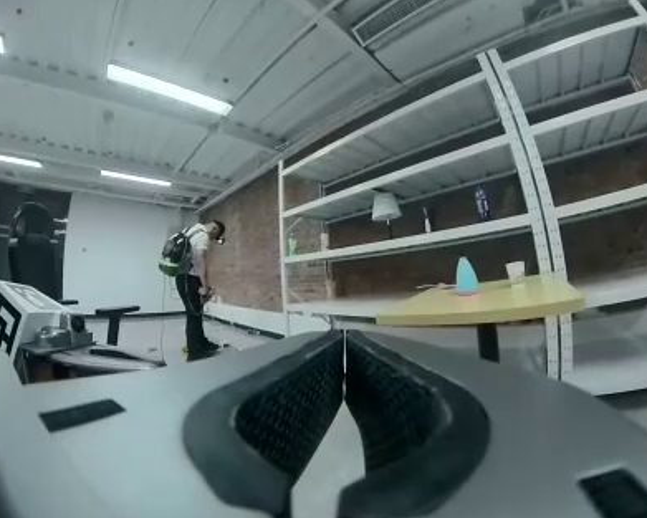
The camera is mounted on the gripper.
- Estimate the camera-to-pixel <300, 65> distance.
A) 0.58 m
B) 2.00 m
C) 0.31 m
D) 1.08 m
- B) 2.00 m
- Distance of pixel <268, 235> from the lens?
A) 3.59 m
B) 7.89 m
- A) 3.59 m
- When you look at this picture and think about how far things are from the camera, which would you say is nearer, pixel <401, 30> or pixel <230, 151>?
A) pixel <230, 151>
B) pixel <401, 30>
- B) pixel <401, 30>
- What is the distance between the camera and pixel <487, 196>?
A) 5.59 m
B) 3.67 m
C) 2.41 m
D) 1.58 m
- D) 1.58 m
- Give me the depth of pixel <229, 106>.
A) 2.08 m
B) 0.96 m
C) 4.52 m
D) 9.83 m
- A) 2.08 m
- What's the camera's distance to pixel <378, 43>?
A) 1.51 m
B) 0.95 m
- A) 1.51 m
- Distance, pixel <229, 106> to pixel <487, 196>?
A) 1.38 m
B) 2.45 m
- B) 2.45 m
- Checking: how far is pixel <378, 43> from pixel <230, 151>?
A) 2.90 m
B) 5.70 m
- A) 2.90 m
